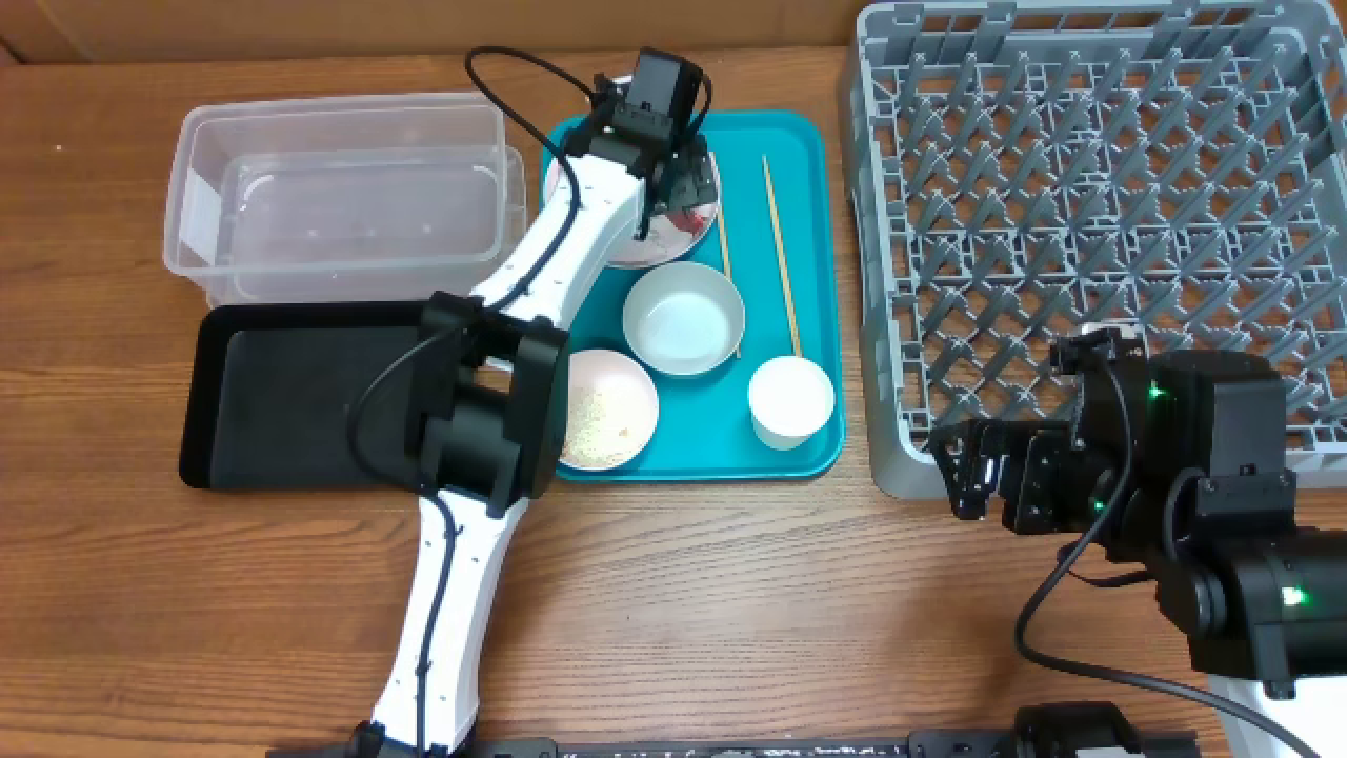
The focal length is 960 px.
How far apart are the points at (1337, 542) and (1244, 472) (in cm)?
4.9
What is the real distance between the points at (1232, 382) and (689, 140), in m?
0.579
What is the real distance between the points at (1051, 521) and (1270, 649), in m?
0.182
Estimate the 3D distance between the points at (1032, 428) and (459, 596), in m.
0.384
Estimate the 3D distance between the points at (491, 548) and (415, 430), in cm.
9.3
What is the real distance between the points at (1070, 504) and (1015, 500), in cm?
3.1
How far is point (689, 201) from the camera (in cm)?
91.0
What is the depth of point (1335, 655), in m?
0.420
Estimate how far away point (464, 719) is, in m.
0.686
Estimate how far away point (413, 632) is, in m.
0.652
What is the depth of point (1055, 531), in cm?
60.1
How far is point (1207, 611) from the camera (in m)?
0.439
